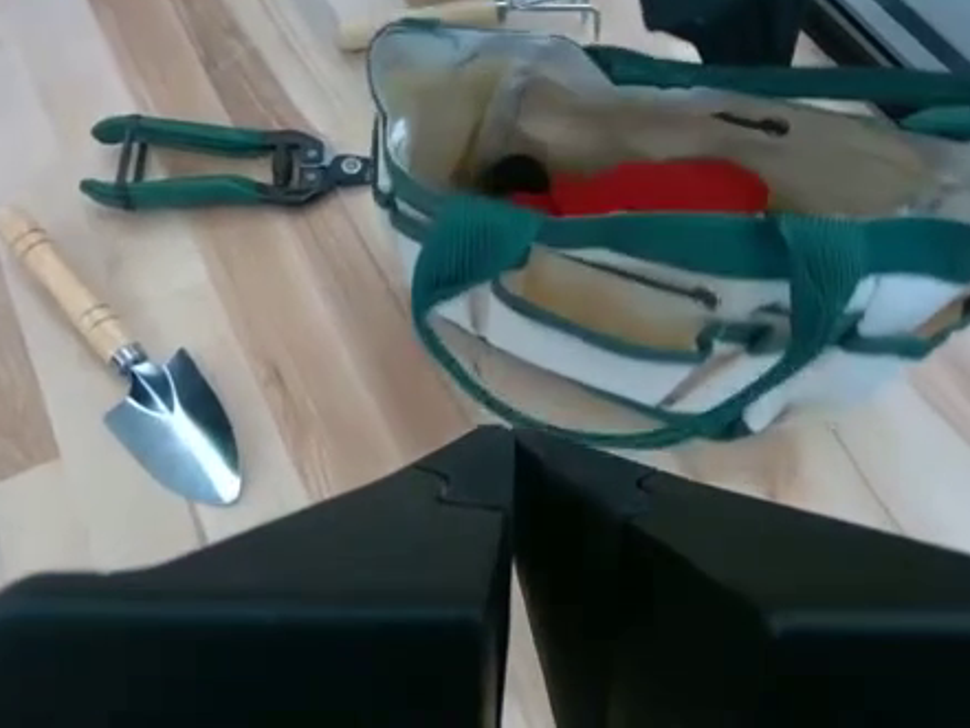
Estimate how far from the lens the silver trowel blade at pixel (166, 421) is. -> 30.7 centimeters
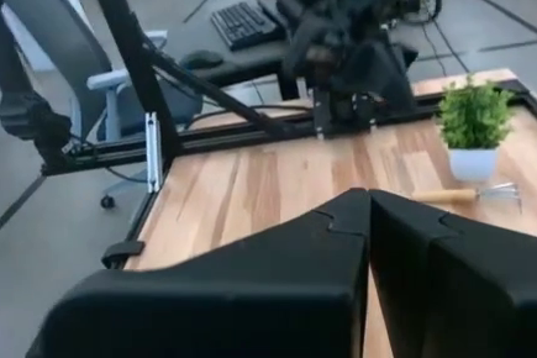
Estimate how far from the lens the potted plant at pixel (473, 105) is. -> 57.3 centimeters
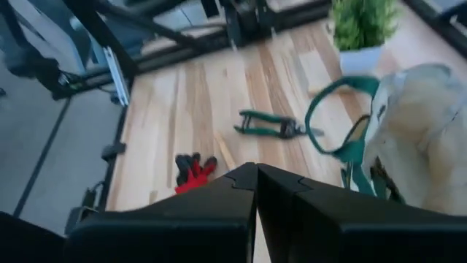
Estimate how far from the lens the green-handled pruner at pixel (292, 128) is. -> 44.3 centimeters
